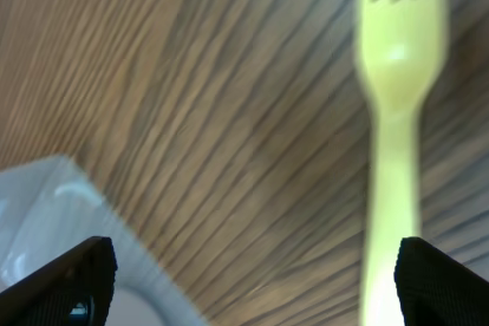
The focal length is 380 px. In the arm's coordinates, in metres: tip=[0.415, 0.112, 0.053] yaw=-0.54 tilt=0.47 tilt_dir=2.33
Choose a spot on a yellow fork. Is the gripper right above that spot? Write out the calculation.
Yellow fork: at (401, 54)
Spot straight below the gripper: (321, 165)
Error right in the image ≈ 0.024 m
Error up in the image ≈ 0.045 m
Image right, in the arm's axes = (cos(yaw), sin(yaw)) = (cos(-0.54), sin(-0.54)) = (0.858, -0.514)
Image up, in the arm's axes = (-sin(yaw), cos(yaw)) = (0.514, 0.858)
Move = error right · image right + error up · image up = 0.024 · (0.858, -0.514) + 0.045 · (0.514, 0.858) = (0.044, 0.026) m
New position = tip + move = (0.415, 0.112) + (0.044, 0.026) = (0.459, 0.138) m
Length of the move = √(0.044² + 0.026²) = 0.051 m
Lined up (within 0.02 m)? 0.051 ≥ 0.02, so no
